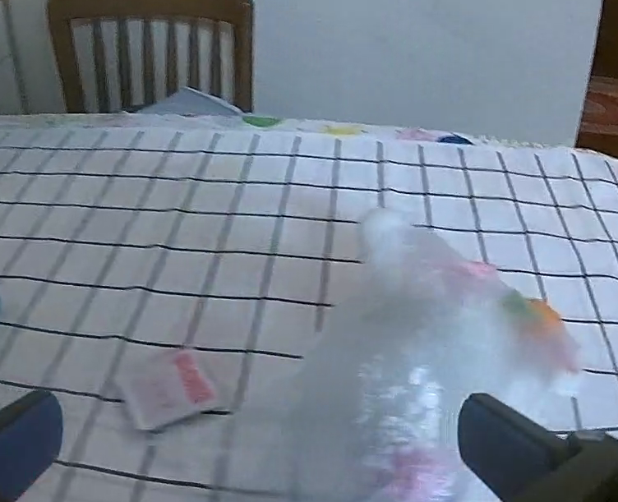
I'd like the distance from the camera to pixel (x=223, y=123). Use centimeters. roughly 60.5 cm
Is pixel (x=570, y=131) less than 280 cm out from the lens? yes
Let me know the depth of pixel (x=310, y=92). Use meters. roughly 1.305 m
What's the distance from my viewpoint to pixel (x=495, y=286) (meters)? roughly 0.267 m
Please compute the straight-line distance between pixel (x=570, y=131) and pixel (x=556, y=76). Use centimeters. roughly 14.8 cm
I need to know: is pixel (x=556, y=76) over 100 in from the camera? no
